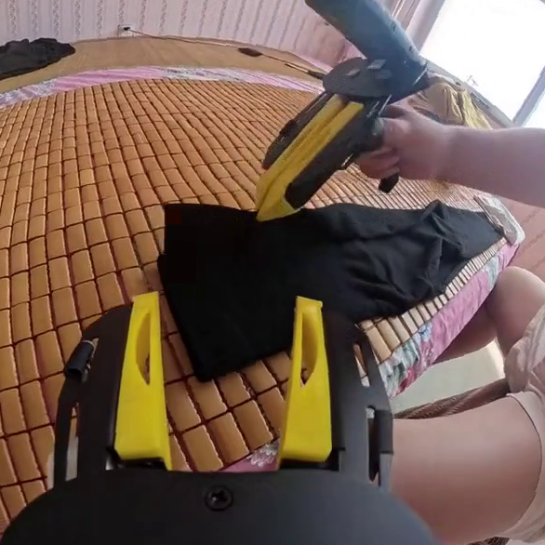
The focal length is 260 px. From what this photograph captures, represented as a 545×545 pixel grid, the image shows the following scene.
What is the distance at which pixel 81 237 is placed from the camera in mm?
252

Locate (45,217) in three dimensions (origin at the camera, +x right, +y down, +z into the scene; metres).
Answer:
(-0.287, -0.078, 0.250)

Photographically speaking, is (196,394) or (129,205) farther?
(129,205)

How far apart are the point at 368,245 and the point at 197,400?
1.110 feet

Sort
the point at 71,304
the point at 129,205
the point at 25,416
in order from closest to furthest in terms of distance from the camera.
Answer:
the point at 25,416 → the point at 71,304 → the point at 129,205

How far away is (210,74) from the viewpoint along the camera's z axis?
784mm

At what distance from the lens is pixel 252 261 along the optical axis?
0.308m

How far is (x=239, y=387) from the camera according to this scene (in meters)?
0.225

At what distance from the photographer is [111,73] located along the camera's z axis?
0.610 metres

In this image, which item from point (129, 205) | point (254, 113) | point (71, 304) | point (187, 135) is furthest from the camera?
point (254, 113)

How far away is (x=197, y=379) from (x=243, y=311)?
8.5 cm

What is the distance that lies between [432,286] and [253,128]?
49.8 cm

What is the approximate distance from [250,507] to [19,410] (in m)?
0.243

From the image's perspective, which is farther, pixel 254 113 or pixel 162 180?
pixel 254 113

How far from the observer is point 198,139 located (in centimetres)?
45.9

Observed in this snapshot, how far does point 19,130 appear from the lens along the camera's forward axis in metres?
0.339

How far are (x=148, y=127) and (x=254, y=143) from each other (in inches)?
8.63

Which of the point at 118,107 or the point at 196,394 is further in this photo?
the point at 118,107

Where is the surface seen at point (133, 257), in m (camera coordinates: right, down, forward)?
(-0.152, -0.019, 0.262)

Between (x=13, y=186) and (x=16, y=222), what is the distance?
97mm

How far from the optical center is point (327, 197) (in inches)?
18.59

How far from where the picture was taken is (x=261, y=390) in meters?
0.231

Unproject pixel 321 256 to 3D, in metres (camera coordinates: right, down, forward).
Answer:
(0.067, -0.022, 0.360)
